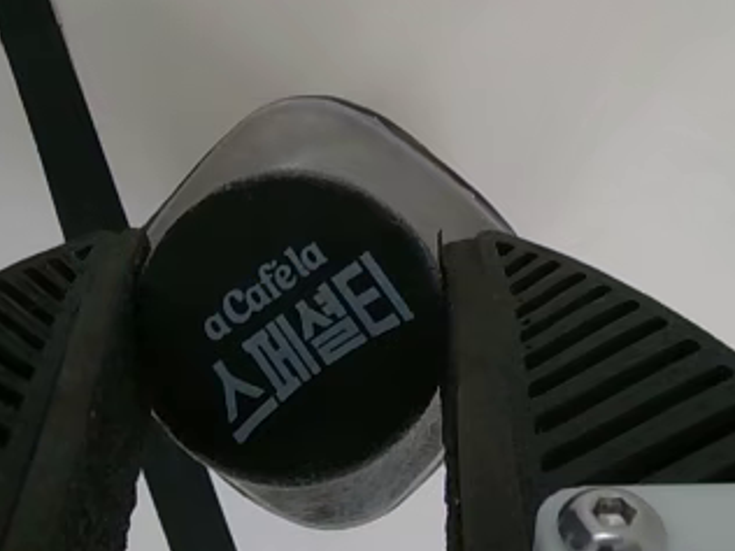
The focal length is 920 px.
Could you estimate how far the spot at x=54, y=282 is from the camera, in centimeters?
10.8 cm

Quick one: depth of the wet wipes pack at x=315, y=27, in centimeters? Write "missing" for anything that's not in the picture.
missing

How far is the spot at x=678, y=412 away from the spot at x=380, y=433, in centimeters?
3.8 cm

